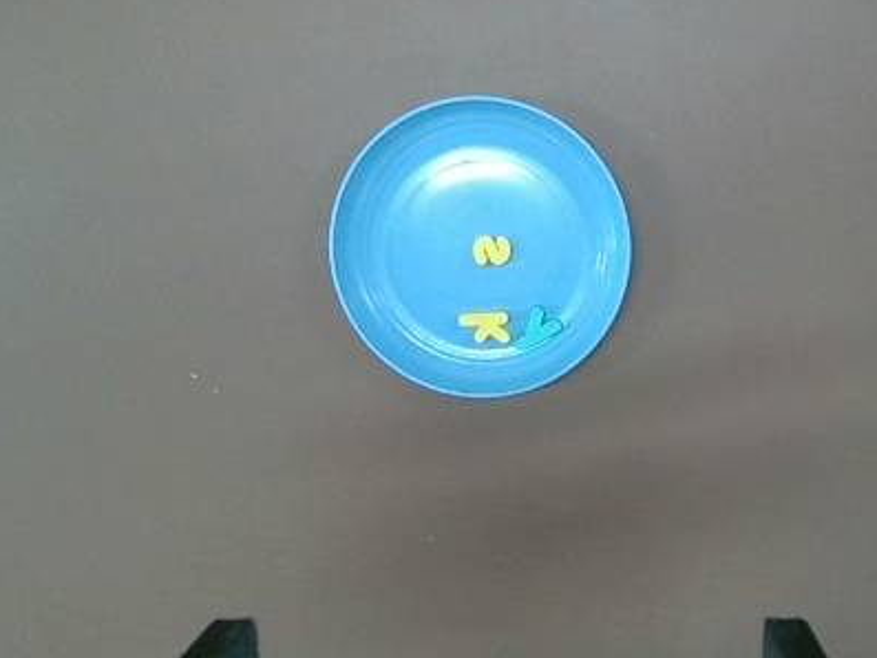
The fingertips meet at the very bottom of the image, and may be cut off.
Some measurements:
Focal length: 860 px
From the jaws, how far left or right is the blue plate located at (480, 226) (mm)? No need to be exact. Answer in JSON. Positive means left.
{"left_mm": 49}
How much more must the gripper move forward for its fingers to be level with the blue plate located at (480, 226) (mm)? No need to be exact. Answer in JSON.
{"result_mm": 420}
